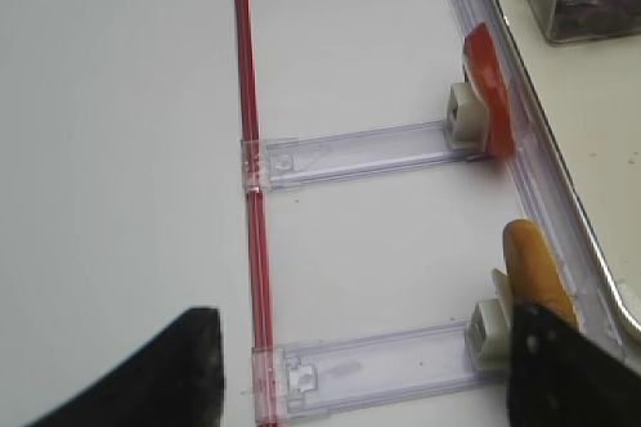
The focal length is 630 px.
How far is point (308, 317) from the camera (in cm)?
34.8
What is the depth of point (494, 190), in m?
0.388
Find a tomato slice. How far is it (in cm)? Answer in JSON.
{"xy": [482, 63], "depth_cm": 36.3}
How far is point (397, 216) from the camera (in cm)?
38.1
